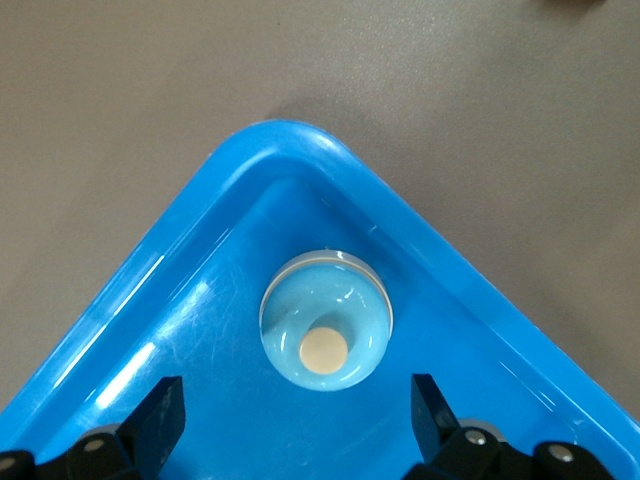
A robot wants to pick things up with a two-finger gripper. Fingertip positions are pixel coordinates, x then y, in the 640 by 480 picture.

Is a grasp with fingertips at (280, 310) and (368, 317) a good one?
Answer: No

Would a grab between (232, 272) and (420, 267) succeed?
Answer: No

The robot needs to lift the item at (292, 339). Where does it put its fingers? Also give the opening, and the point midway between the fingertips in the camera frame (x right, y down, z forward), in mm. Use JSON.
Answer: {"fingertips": [[241, 309], [407, 318]], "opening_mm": 79, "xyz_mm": [1, 35, 185]}

